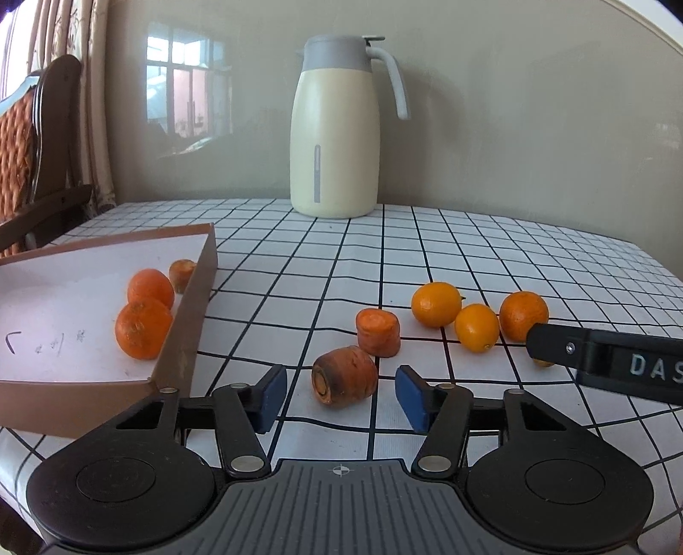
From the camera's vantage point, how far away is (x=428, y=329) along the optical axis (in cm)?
22.5

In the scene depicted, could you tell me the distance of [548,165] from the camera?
465mm

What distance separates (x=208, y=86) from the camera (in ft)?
1.558

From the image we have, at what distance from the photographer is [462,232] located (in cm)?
41.3

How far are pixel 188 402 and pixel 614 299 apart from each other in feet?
1.320

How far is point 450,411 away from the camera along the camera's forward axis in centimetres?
8.3

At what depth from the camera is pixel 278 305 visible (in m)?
0.249

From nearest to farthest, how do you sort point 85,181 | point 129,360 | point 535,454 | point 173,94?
1. point 535,454
2. point 129,360
3. point 173,94
4. point 85,181

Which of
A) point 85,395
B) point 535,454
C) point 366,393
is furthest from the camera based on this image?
point 366,393

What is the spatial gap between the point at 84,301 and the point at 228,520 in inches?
11.67

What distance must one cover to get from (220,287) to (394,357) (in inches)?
6.51

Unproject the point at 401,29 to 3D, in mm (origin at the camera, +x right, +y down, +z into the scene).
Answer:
(101, -450, 392)

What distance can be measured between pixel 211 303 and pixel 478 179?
48.2 cm

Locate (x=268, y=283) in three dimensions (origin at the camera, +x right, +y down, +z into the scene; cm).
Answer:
(-6.5, -1.1, 28.0)

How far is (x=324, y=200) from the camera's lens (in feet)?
1.380

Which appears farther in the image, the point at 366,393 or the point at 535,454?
the point at 366,393

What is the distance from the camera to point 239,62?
450mm

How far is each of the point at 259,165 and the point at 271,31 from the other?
26.7 centimetres

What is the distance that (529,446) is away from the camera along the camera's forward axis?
0.199 feet

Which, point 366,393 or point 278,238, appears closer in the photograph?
point 366,393

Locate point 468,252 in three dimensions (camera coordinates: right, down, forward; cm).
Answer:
(15.0, -5.1, 35.3)

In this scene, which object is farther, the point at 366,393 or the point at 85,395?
the point at 366,393

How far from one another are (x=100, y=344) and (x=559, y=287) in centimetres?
43.2
